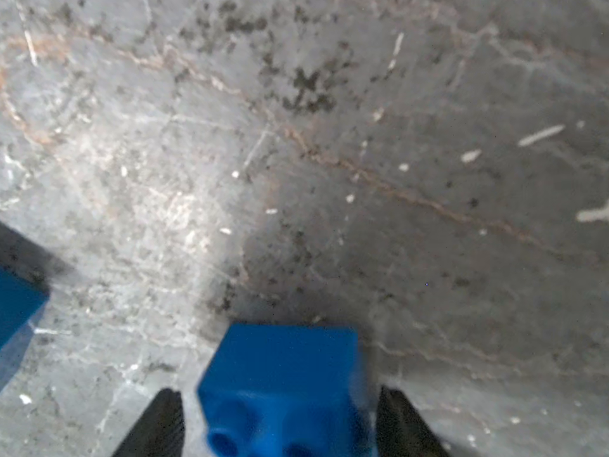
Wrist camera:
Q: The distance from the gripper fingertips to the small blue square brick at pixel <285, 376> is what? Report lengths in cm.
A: 1.3 centimeters
